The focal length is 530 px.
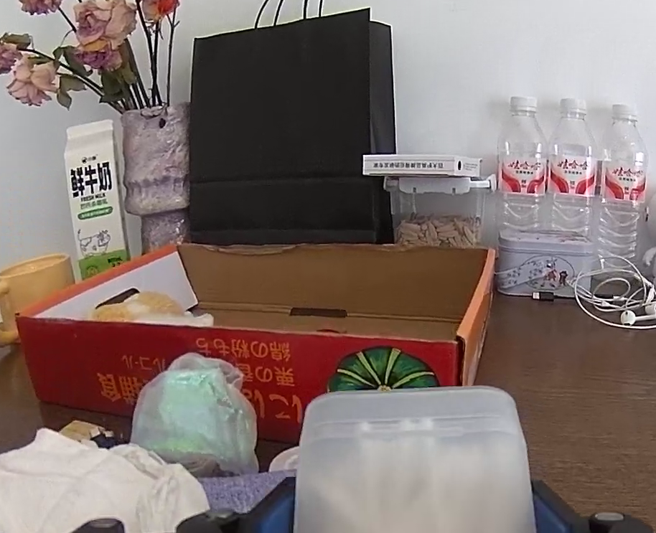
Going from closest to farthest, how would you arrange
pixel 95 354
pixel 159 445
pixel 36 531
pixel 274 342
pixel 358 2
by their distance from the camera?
pixel 36 531
pixel 159 445
pixel 274 342
pixel 95 354
pixel 358 2

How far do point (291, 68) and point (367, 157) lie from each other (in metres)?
0.17

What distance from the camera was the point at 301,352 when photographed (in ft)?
0.89

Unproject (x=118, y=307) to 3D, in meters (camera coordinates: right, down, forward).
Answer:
(-0.161, 0.026, 0.387)

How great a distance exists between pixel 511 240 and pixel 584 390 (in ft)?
0.80

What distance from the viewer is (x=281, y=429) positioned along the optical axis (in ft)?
0.95

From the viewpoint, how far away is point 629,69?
1.871 feet

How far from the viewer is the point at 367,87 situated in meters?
0.57

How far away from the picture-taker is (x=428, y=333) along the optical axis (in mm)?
444

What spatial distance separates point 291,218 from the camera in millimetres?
647

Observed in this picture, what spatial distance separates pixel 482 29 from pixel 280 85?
10.38 inches

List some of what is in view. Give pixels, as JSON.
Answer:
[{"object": "red box", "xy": [242, 359]}]

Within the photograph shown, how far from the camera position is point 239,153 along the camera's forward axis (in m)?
0.66

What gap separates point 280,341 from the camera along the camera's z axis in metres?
0.27

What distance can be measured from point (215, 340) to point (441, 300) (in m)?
0.24

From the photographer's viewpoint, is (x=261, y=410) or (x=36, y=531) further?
(x=261, y=410)

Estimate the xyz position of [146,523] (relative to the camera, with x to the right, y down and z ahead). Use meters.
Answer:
(-0.064, 0.082, 0.157)

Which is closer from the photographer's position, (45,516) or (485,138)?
(45,516)
